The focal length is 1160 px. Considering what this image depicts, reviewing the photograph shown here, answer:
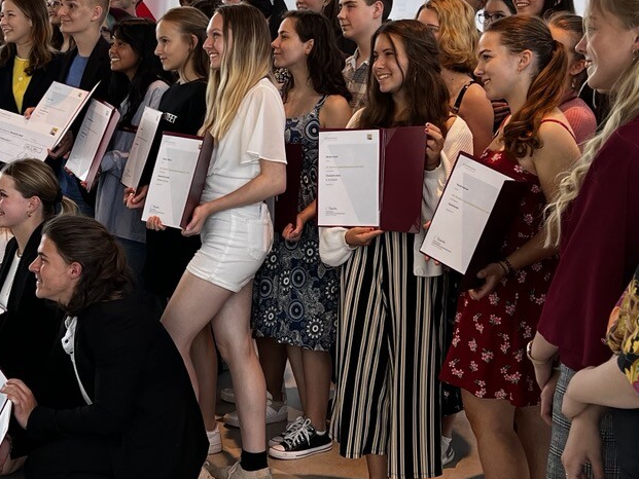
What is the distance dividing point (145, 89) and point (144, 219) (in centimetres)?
63

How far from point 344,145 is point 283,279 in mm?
755

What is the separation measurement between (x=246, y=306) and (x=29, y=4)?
72.6 inches

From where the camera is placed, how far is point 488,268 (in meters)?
3.17

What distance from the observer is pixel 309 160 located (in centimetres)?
407

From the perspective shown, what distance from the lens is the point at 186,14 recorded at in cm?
413

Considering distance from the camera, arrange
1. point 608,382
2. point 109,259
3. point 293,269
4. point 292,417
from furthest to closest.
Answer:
point 292,417 > point 293,269 > point 109,259 > point 608,382

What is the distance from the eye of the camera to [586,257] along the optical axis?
2.18 metres

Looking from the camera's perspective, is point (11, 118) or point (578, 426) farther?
point (11, 118)

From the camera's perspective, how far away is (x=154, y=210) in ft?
12.8

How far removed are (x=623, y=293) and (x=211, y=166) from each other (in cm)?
204

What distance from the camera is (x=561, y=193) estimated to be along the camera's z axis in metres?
2.62

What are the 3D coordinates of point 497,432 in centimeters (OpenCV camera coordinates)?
(49, 53, 328)

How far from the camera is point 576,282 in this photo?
2.20 meters

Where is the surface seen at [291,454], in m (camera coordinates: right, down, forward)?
(-0.11, 0.80, 4.34)

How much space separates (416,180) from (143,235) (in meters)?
1.40

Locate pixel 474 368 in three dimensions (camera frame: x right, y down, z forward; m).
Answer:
(0.42, 0.35, 3.24)

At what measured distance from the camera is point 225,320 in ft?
13.0

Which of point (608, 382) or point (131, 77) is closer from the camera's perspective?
point (608, 382)

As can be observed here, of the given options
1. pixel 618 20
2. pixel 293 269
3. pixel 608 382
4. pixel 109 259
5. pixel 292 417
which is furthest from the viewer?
pixel 292 417

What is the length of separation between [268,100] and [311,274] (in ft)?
2.23

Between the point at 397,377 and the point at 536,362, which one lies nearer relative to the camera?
the point at 536,362

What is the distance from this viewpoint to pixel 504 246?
322cm
